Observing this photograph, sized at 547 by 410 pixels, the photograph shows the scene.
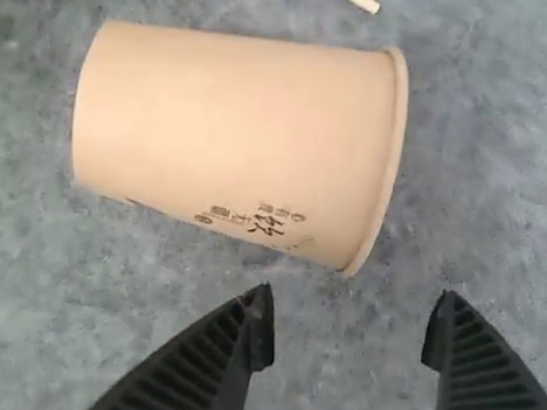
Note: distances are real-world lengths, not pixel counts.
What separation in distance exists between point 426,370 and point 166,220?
12.4 cm

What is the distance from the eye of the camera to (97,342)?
19.1 centimetres

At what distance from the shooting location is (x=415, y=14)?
0.219 meters

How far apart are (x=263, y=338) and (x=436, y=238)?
0.399 ft

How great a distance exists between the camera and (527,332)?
22.9 centimetres

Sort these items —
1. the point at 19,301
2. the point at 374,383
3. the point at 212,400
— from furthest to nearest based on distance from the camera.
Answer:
the point at 374,383 > the point at 19,301 > the point at 212,400

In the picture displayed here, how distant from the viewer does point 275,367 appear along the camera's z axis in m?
0.204

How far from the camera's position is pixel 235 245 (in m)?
0.203

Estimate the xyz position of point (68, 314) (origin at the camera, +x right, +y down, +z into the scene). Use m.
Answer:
(-0.072, 0.039, 0.190)

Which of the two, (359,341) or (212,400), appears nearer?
(212,400)

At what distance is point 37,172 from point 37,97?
2.6 cm

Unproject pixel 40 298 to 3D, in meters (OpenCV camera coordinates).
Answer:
(-0.080, 0.032, 0.188)

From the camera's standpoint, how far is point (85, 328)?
0.191m

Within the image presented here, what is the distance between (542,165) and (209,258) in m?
0.153

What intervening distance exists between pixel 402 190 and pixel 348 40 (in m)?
0.065

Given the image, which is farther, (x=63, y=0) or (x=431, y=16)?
(x=431, y=16)

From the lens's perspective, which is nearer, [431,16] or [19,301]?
[19,301]

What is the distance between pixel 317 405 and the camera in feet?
0.679

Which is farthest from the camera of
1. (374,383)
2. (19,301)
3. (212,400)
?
(374,383)

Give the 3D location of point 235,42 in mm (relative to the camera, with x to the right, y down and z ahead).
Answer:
(-11, -46, 152)

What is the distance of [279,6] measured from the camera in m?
0.208

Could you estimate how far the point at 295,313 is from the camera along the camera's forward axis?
206 millimetres

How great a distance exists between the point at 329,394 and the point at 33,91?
0.156m
